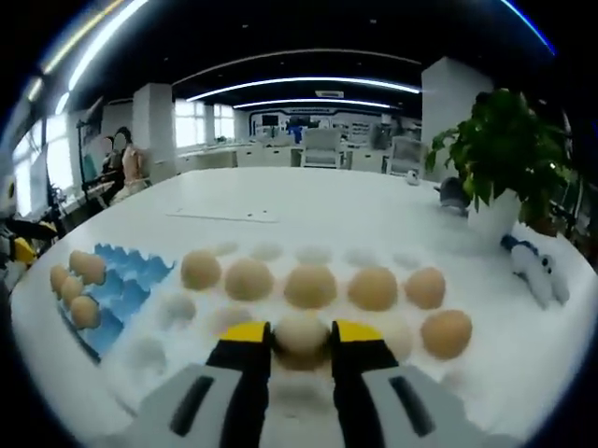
<question>Between the surface at 432,299 and the pale brown egg at pixel 301,329, what's closest to the camera?</question>
<answer>The pale brown egg at pixel 301,329</answer>
<question>how far away is the pale brown egg at pixel 301,329 from the surface at 141,272</question>
<answer>21.5 centimetres</answer>
<question>Tell me the distance between the camera and the surface at 141,272.</question>
<answer>18.1 centimetres</answer>
